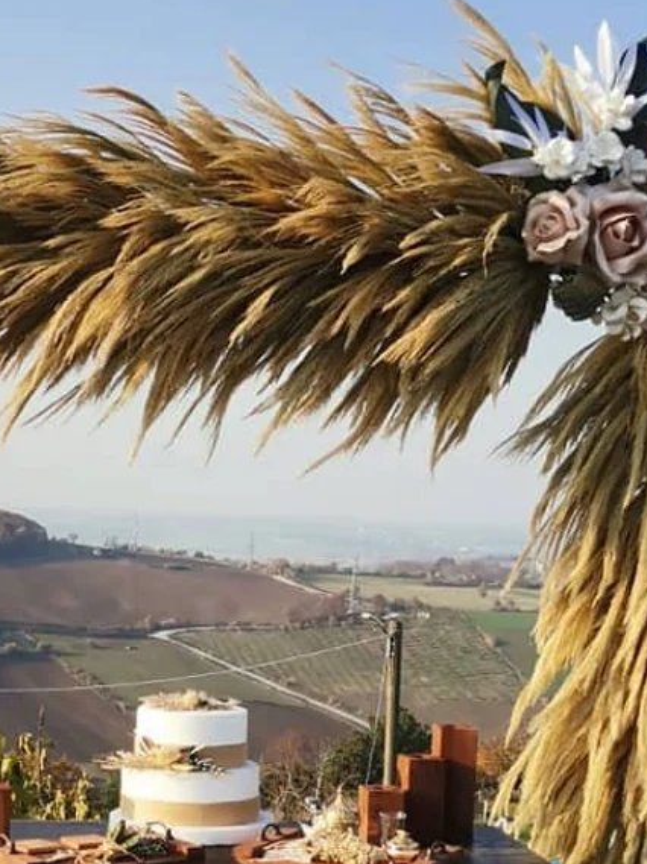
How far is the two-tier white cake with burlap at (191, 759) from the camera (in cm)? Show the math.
Opposite edges: (192, 691), (192, 844)
Actual span ≈ 29.1 cm
Span in the image = 844 − 691 = 153 px
Focal length ≈ 1530 px
Depth = focal length × actual span / span in the image = 1530 × 29.1 / 153 = 291.0 cm
